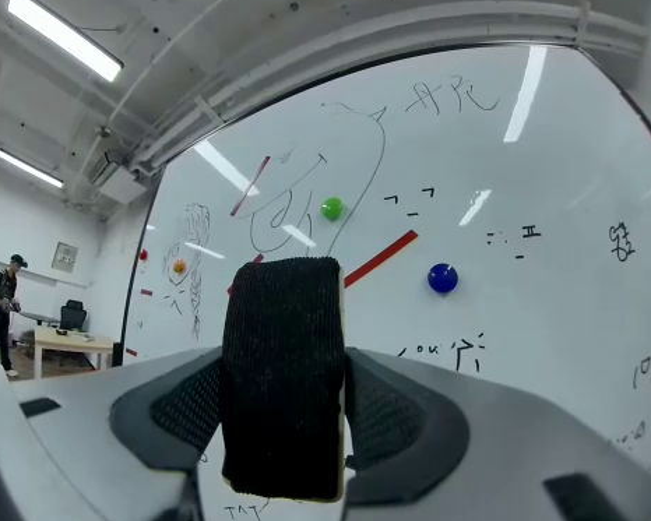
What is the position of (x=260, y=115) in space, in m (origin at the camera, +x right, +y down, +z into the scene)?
(-0.138, -0.333, 0.403)

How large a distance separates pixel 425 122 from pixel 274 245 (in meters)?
0.284

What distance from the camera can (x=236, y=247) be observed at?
0.314 m

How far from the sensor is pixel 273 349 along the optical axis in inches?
3.72

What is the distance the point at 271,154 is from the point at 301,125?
0.260 feet

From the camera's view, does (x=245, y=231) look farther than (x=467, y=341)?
Yes

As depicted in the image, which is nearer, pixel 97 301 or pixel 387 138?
pixel 387 138

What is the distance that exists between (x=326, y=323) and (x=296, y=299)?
1.8 cm

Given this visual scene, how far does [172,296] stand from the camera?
33.8 cm

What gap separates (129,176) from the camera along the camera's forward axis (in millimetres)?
1926

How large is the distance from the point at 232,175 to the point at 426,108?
36.3 centimetres

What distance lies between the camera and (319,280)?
0.339 ft

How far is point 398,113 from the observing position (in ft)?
0.926

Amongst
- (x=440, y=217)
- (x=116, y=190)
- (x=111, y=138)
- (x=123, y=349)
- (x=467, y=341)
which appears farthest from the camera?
(x=116, y=190)

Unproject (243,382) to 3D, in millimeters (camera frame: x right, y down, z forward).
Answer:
(-37, 60, 90)

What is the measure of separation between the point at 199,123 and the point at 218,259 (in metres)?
1.867

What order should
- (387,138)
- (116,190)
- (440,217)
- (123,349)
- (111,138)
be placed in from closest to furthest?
1. (440,217)
2. (387,138)
3. (123,349)
4. (111,138)
5. (116,190)

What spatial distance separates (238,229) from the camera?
323 mm

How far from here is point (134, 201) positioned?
8.533ft

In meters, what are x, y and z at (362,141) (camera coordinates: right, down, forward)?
(0.060, -0.174, 0.289)

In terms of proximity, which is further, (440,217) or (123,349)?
(123,349)

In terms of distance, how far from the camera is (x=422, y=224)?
23.3cm

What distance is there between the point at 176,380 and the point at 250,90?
178.2 centimetres
